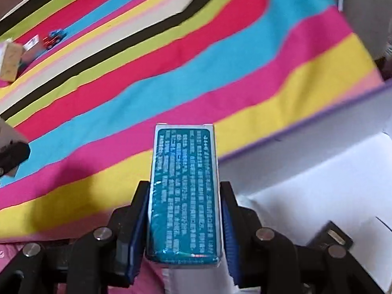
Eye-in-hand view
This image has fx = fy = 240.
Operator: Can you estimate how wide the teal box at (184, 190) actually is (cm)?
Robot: around 3.1 cm
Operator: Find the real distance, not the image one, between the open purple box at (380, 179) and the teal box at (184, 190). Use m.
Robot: around 0.274 m
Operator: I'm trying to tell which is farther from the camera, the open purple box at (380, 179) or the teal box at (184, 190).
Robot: the open purple box
